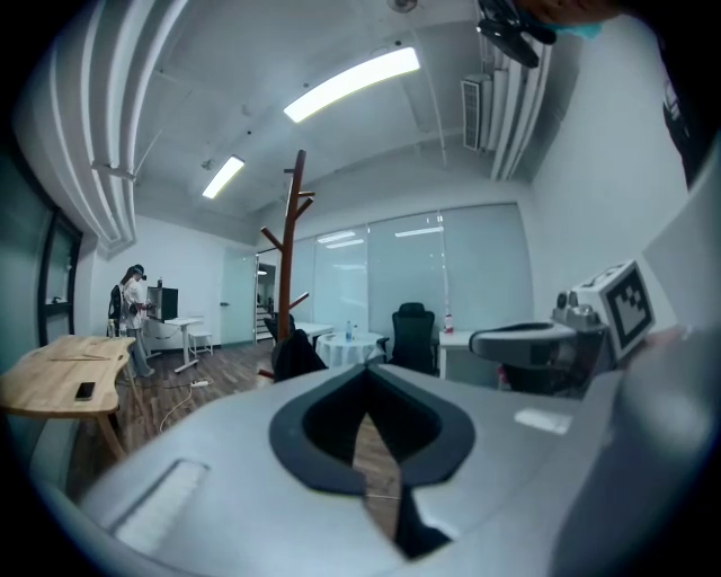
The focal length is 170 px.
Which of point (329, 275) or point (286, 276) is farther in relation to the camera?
point (329, 275)

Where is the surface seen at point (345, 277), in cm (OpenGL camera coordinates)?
(-26.5, 11.1, -279.4)

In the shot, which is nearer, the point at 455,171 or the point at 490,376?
the point at 490,376

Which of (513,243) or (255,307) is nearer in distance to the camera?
(513,243)

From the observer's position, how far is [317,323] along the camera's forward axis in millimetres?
2933

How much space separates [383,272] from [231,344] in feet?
12.872

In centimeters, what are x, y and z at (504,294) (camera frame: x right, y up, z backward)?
(178.8, -12.9, -176.1)

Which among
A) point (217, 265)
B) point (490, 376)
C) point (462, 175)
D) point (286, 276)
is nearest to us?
point (286, 276)

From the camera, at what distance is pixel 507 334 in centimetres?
13.8

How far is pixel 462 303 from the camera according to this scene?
198.9 cm

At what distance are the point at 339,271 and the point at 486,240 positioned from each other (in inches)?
88.67

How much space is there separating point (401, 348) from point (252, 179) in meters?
3.974

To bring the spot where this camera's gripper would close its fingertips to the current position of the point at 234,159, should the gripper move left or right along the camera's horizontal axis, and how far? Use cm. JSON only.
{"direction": "left", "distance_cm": 160.5}

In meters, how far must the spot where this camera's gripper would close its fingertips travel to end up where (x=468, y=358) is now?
2.240

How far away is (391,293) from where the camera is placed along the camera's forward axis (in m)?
2.421

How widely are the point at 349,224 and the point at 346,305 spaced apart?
138.6 centimetres

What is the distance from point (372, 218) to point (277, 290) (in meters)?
2.536

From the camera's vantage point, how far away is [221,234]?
3214 millimetres

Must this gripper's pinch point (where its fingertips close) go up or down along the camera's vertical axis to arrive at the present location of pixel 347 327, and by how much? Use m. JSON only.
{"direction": "down", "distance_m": 0.434}

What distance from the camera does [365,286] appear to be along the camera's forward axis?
8.572ft

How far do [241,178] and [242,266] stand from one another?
2.084m

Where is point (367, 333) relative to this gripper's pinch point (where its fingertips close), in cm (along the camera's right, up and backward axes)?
(9.0, -67.6, -237.6)

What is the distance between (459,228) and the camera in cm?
208.7

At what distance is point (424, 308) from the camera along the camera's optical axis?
6.868 feet

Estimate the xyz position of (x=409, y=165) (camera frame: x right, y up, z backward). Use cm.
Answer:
(80.3, 199.3, -243.7)

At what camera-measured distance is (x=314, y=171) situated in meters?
2.751

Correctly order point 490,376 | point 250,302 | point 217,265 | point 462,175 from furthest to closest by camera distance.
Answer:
1. point 250,302
2. point 217,265
3. point 462,175
4. point 490,376
